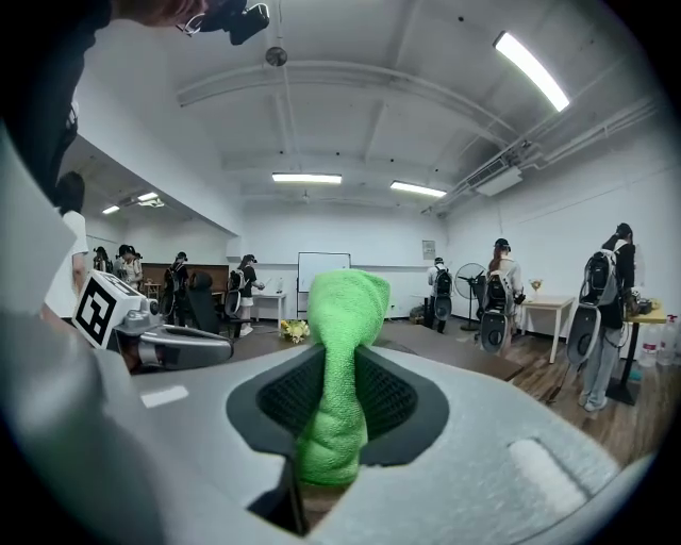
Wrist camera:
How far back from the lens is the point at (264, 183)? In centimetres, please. 327.1 cm
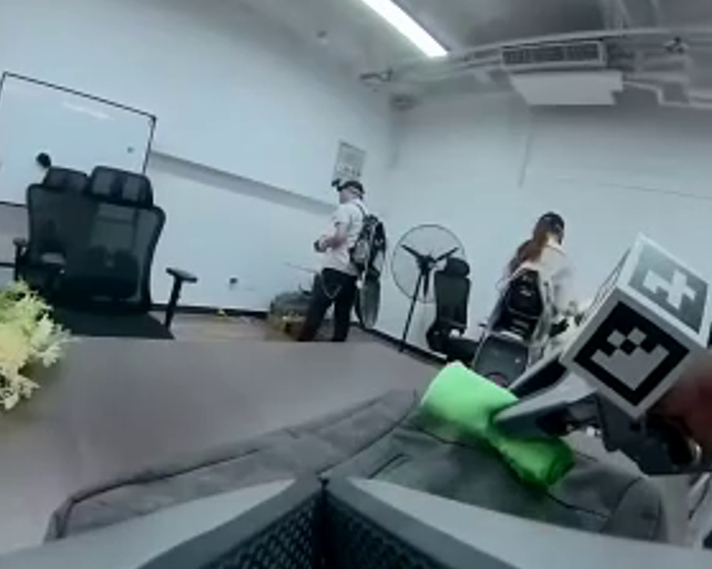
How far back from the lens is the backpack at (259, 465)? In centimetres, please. 27.8 cm
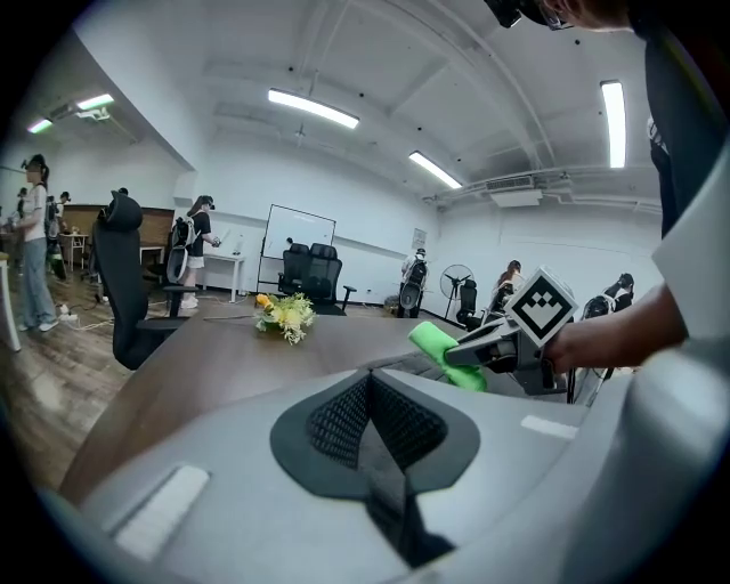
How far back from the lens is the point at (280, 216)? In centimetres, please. 262.3 cm
